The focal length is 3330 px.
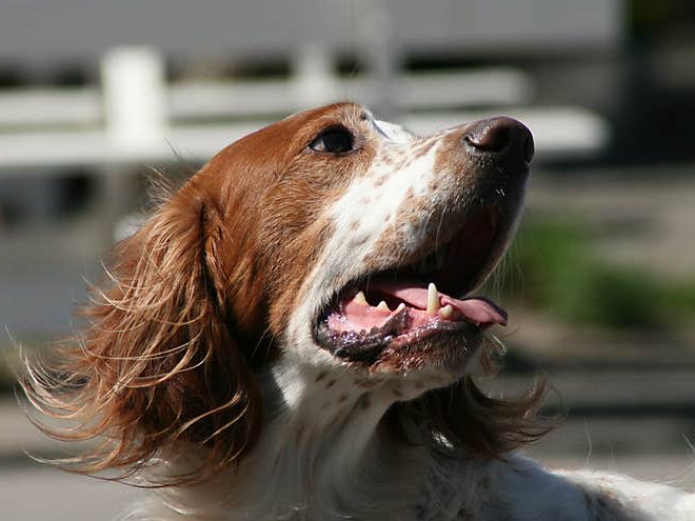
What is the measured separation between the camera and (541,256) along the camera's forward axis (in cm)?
2131

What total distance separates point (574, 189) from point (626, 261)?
5.39 m

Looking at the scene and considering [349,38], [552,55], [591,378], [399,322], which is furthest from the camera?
[552,55]

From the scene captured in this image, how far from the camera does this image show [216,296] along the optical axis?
22.4 feet

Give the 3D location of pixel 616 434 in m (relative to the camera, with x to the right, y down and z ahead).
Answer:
(1.27, 0.82, 15.71)

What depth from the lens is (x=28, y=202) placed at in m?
22.3

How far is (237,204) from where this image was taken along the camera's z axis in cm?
696

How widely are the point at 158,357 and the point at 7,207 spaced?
628 inches

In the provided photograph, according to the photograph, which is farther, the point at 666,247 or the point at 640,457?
the point at 666,247

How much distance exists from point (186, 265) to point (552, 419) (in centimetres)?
97

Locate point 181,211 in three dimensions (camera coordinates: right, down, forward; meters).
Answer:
(-0.35, -0.10, 7.00)

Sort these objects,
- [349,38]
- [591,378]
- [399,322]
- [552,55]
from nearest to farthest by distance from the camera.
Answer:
[399,322]
[349,38]
[591,378]
[552,55]

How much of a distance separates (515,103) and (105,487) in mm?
5641

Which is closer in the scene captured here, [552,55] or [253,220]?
[253,220]

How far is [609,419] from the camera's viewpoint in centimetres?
1631

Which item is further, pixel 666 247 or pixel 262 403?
pixel 666 247

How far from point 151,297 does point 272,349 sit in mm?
285

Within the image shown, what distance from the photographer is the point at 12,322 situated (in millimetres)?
15129

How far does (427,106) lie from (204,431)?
12.4m

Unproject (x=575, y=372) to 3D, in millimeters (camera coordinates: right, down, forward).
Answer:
(1264, 619, 18434)

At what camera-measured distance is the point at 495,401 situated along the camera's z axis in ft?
23.3

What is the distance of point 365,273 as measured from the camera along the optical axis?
6637 mm

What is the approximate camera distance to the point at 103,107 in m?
17.8
